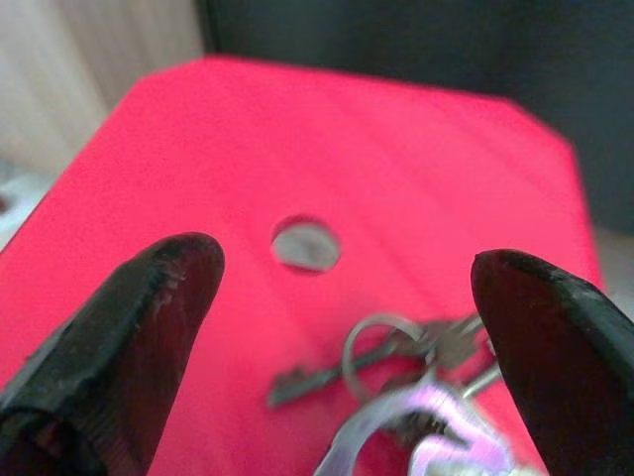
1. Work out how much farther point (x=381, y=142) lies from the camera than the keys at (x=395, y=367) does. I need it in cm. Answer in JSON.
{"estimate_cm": 6.9}
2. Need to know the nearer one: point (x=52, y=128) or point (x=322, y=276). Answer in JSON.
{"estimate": "point (x=322, y=276)"}
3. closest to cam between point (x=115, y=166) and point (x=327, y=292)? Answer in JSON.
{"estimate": "point (x=327, y=292)"}
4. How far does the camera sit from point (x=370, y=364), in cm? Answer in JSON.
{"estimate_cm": 14.2}
